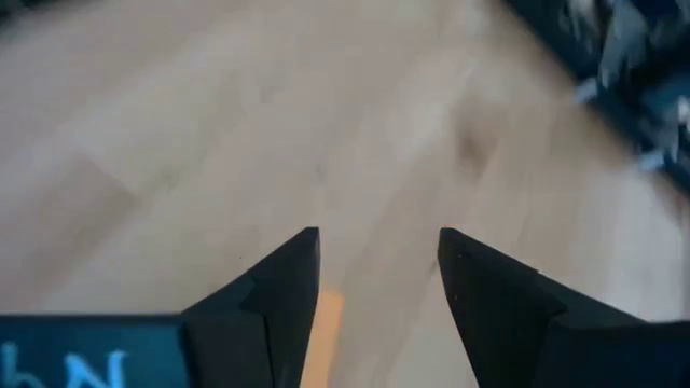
**Estimate depth: the block at pixel <327, 322>. Give it in millimeters.**
167 millimetres

**Which of the spot at <392, 111> or the spot at <1, 193> is the shorter distance from the camera?**
The spot at <1, 193>

**How far back from the lens is the spot at <441, 153>? Give it in millimeters.**
243 millimetres

**Is the spot at <287, 327> nearer the camera than the spot at <98, 132>, or is it the reverse?**
The spot at <287, 327>

**Estimate how far from the lens the spot at <93, 153> is. Give it in millimeters.**
147 millimetres

